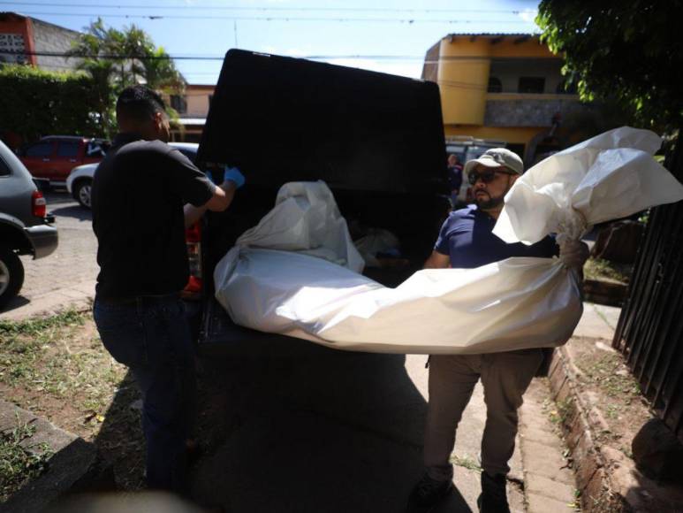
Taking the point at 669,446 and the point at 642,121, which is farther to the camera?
the point at 642,121

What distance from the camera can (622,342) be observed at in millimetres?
3672

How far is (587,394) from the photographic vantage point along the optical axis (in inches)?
117

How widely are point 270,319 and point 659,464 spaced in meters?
2.24

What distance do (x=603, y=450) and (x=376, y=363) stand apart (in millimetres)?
1843

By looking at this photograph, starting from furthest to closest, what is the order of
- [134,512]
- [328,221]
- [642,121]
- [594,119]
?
[594,119], [642,121], [328,221], [134,512]

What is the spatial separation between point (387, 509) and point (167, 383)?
135 cm

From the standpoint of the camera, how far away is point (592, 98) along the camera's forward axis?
349 centimetres

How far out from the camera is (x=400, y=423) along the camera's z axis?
9.75 ft

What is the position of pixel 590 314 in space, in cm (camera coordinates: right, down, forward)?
(291, 68, 480)

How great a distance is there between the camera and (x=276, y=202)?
9.53 feet

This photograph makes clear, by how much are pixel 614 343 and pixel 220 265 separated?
3.57m

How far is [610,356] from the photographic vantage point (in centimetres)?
362

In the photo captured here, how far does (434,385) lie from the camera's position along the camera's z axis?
2211 millimetres

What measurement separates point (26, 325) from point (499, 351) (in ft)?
13.3

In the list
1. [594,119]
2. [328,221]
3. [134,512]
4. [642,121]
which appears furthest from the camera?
[594,119]

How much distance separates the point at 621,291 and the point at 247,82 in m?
5.06

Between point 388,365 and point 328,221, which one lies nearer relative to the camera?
point 328,221

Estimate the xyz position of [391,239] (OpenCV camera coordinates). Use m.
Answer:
(0.46, -0.16, 3.78)

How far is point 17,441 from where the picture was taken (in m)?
2.05

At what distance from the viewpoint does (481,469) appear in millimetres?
2582

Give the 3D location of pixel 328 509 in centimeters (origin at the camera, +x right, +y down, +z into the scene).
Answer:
(-7, 135, 219)

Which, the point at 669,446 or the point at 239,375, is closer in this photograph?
the point at 669,446
